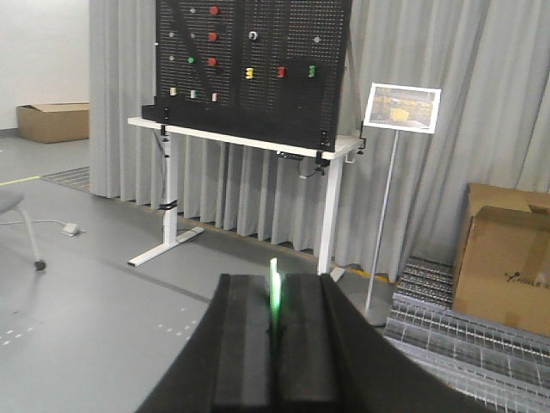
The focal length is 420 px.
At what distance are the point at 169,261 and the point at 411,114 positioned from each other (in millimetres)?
1516

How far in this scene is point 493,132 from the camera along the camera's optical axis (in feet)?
6.96

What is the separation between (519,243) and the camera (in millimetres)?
1640

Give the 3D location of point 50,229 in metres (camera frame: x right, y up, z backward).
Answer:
(-1.427, -0.227, -2.719)

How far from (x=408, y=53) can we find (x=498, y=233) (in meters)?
1.00

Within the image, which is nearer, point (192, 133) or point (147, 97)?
point (192, 133)

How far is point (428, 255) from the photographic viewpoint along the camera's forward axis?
241.7 centimetres

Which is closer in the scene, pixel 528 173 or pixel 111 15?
pixel 528 173

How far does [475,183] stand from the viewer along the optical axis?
2.21 meters

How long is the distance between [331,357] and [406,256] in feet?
8.00

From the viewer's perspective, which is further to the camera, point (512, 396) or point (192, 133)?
point (192, 133)

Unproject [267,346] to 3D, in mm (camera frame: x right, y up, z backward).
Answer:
(-1, -31, -86)

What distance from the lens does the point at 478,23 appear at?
203.1 cm

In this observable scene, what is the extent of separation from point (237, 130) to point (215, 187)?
984mm

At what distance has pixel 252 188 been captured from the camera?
8.917ft

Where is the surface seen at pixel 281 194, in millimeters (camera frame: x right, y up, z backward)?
(40, -9, -2611)

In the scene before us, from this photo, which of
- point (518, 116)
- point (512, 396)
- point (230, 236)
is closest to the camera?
point (512, 396)

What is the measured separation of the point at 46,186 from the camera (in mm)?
3513

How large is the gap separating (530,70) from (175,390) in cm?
234.4

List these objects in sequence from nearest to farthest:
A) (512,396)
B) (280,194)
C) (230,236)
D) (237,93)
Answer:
(512,396), (237,93), (280,194), (230,236)

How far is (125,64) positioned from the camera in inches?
118.42

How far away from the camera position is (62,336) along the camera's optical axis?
174.0cm

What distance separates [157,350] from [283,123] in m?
1.06
